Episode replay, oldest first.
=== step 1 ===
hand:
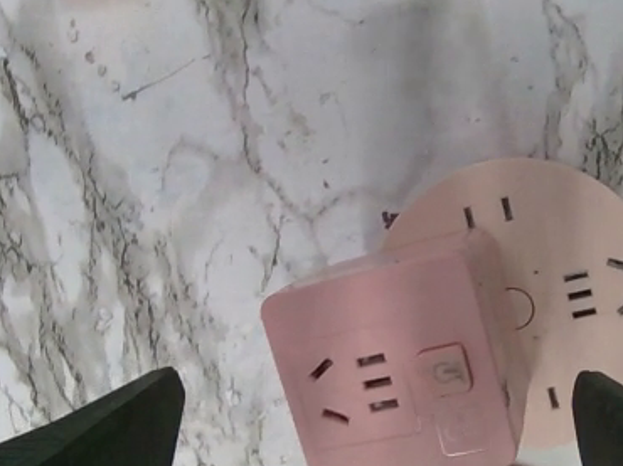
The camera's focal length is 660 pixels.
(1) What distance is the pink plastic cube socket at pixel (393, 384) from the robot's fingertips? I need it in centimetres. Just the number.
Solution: 2.4
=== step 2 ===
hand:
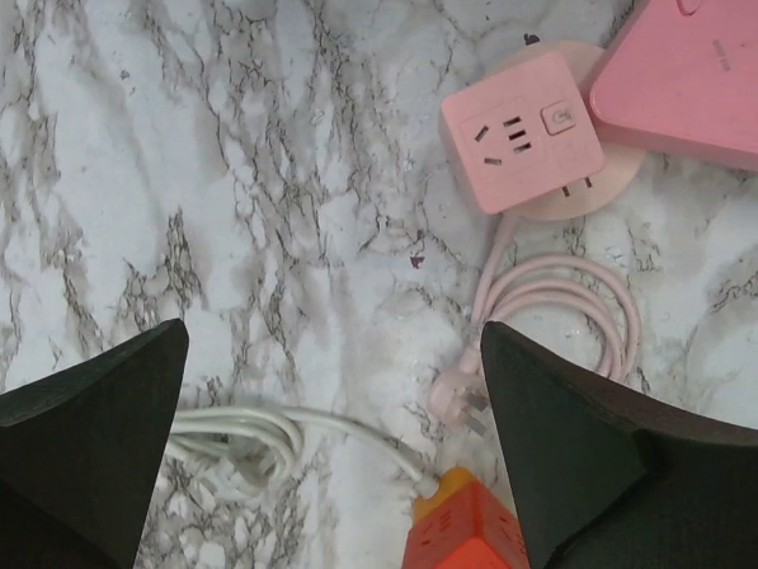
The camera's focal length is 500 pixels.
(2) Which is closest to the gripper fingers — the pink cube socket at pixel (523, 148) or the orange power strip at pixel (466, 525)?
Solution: pink cube socket
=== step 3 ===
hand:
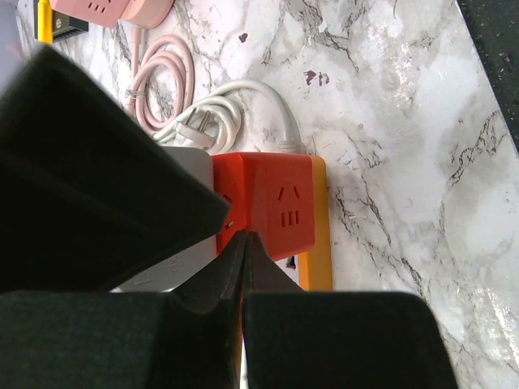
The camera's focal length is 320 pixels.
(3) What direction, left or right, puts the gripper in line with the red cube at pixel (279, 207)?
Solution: right
